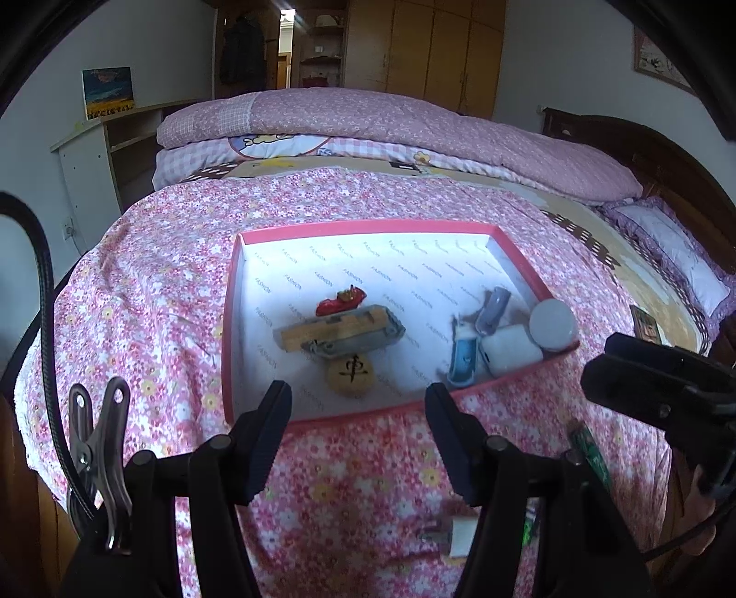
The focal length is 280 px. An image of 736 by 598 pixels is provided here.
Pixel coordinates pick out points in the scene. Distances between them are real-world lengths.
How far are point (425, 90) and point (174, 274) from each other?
3.00 metres

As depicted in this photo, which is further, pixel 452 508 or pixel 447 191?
pixel 447 191

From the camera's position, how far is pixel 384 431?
0.17m

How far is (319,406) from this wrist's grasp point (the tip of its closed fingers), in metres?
0.06

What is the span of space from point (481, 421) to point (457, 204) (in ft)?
1.29

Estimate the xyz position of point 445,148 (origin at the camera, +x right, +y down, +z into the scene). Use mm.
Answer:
(255, -476, 678)

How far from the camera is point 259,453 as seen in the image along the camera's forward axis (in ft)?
0.25

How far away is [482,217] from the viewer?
1.376 feet

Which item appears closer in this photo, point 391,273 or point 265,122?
point 391,273

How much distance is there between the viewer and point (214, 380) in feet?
0.58

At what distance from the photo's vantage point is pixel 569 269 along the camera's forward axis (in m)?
0.32

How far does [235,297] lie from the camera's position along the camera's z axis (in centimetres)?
20.4

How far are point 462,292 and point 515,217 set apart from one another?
13.74 inches

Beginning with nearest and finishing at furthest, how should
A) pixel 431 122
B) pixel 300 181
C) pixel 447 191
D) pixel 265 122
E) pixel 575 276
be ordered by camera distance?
pixel 575 276
pixel 300 181
pixel 447 191
pixel 265 122
pixel 431 122

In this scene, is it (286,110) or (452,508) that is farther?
(286,110)

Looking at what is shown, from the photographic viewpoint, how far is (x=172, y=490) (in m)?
0.06

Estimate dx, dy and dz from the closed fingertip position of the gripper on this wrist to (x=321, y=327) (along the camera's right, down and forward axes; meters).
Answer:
(-0.024, -0.026, 0.064)

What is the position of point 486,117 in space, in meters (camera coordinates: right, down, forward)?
(1.422, -2.148, 2.267)

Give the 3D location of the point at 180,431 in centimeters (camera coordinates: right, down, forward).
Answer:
(-10.6, 7.1, 13.7)

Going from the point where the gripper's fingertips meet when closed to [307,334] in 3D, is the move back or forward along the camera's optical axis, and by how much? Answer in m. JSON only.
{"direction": "forward", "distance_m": 0.059}

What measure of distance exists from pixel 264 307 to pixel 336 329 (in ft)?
0.22

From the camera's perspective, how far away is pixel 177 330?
0.18 m

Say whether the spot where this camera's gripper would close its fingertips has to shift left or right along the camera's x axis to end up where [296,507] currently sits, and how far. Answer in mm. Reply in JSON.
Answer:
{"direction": "left", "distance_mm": 35}

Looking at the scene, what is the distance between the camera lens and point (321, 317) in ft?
0.69

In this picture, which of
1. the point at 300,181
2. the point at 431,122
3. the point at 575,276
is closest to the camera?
the point at 575,276

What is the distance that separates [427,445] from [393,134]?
29.42 inches

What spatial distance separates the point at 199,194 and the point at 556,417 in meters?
0.55
